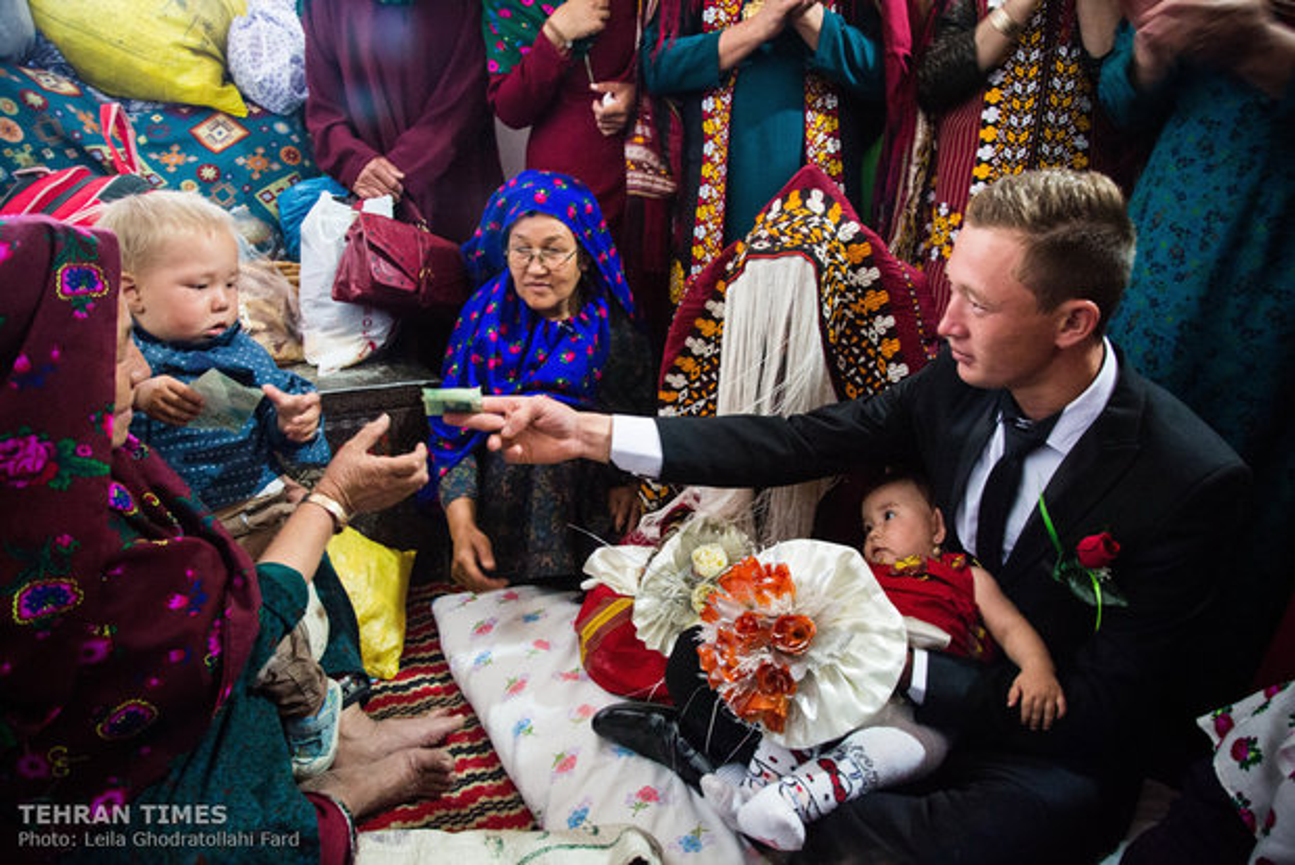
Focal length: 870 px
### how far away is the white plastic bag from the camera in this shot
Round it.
Roughly 1.9 m.

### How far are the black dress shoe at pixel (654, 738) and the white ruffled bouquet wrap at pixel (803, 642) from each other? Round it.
That's roughly 0.4 m.

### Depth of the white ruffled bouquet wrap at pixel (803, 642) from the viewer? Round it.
It's about 1.1 m away.

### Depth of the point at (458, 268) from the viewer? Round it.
2.0 m from the camera.

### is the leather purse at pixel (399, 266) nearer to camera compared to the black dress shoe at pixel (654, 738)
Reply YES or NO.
NO

